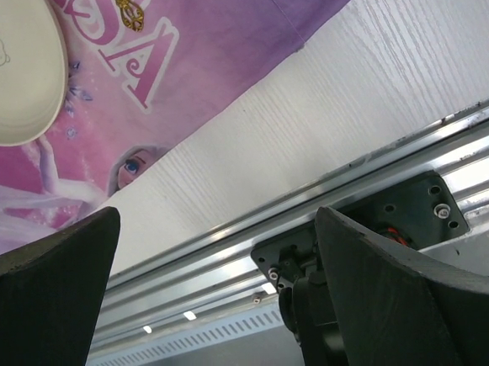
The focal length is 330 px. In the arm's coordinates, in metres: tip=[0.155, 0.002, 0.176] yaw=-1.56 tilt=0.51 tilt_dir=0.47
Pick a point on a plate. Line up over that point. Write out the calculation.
Plate: at (10, 56)
Spot straight below the gripper: (262, 116)
Error right in the picture ≈ -0.252 m
Error up in the picture ≈ 0.044 m
Picture right, in the arm's axes = (cos(yaw), sin(yaw)) = (cos(-1.56), sin(-1.56)) = (0.011, -1.000)
Picture up, in the arm's axes = (-sin(yaw), cos(yaw)) = (1.000, 0.011)
Move = error right × picture right + error up × picture up = -0.252 × (0.011, -1.000) + 0.044 × (1.000, 0.011) = (0.041, 0.252) m
Target = tip + move = (0.155, 0.002) + (0.041, 0.252) = (0.196, 0.254) m
Length of the move = √(0.041² + 0.252²) = 0.255 m
Lined up before the move (within 0.02 m)? 0.255 ≥ 0.02, so no
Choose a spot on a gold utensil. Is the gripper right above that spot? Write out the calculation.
Gold utensil: at (132, 14)
Spot straight below the gripper: (262, 116)
Error right in the picture ≈ -0.117 m
Error up in the picture ≈ 0.082 m
Picture right, in the arm's axes = (cos(yaw), sin(yaw)) = (cos(-1.56), sin(-1.56)) = (0.011, -1.000)
Picture up, in the arm's axes = (-sin(yaw), cos(yaw)) = (1.000, 0.011)
Move = error right × picture right + error up × picture up = -0.117 × (0.011, -1.000) + 0.082 × (1.000, 0.011) = (0.081, 0.118) m
Target = tip + move = (0.155, 0.002) + (0.081, 0.118) = (0.236, 0.120) m
Length of the move = √(0.081² + 0.118²) = 0.143 m
Lined up (within 0.02 m)? 0.143 ≥ 0.02, so no
